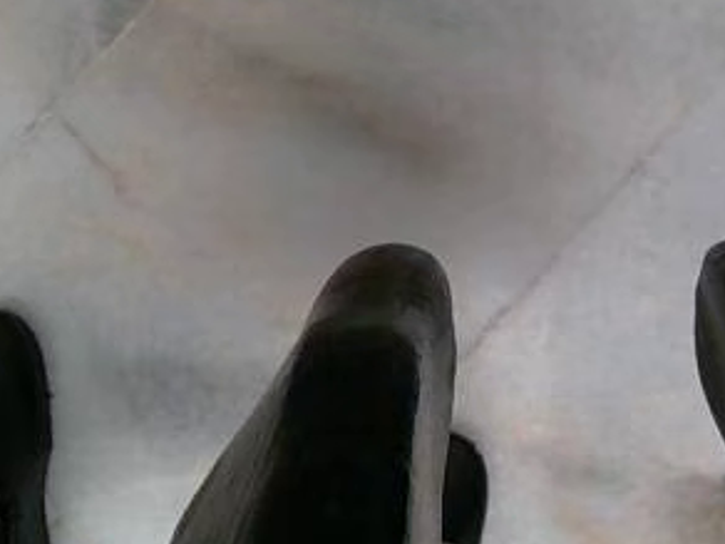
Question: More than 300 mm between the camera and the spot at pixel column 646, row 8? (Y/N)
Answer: Y

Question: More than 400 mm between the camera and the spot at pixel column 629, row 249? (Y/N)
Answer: Y

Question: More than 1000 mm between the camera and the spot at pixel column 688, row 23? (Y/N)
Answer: N

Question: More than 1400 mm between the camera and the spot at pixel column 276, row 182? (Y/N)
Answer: N

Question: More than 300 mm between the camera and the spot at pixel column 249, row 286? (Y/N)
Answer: Y

